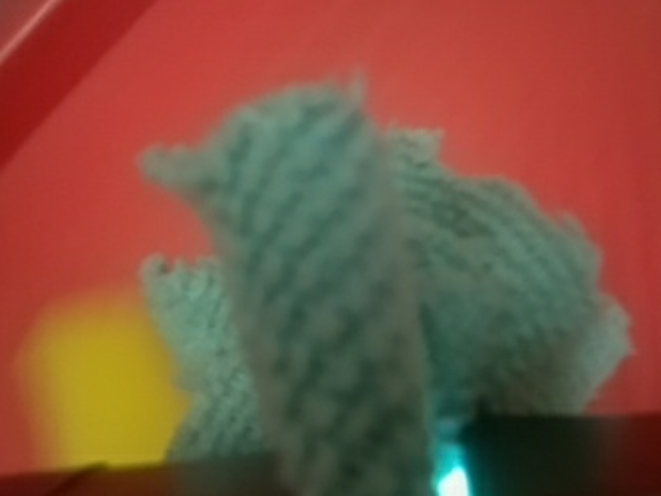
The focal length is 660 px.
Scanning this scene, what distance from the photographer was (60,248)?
0.17 metres

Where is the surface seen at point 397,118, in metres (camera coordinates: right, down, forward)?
(0.016, -0.032, 0.163)

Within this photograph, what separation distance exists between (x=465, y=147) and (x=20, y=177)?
0.363 ft

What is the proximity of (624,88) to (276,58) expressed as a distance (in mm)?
88

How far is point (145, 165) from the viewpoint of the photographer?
0.17 metres

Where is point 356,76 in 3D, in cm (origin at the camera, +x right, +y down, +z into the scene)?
(0.6, -4.3, 16.5)

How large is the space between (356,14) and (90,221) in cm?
8.4

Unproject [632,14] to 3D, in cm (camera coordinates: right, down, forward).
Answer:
(7.7, -6.1, 16.1)

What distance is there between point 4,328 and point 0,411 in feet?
0.07

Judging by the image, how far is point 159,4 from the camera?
0.17m

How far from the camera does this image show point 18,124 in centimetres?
17.0

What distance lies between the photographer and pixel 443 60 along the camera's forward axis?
0.16 metres

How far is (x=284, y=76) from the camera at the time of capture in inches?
6.57

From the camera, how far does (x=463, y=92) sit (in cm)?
16.3

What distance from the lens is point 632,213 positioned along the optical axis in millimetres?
158

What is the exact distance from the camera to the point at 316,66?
0.17 metres

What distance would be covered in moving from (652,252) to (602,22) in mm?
60
